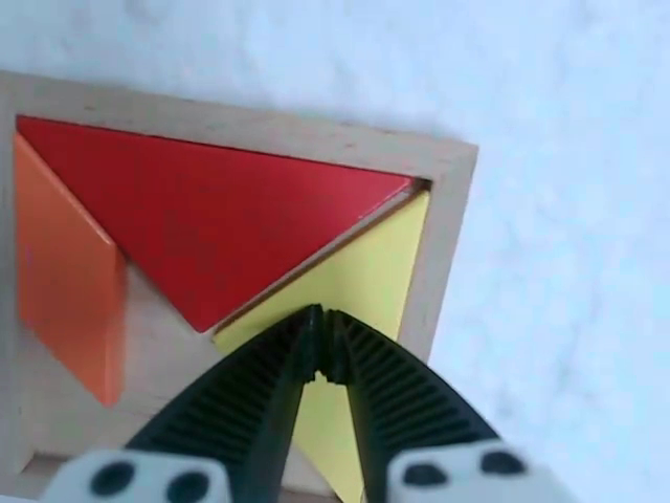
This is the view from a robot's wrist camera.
**How much distance separates the camera from the spot at (503,204), in inches? Answer in JSON.**
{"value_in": 5}

**How far off is the spot at (307,438) from whoever took this picture, in inches? Answer in JSON.**
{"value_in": 5}

**So how far away from us is the spot at (533,107) in this picture, in inches? Answer in JSON.**
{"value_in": 4}

**I'd like to know the distance between the spot at (533,107) and the spot at (517,315). Measure in inches. Answer in JSON.**
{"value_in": 2}

**Can you measure the spot at (508,297) to the spot at (307,438), in inches? Answer in JSON.**
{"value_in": 3}

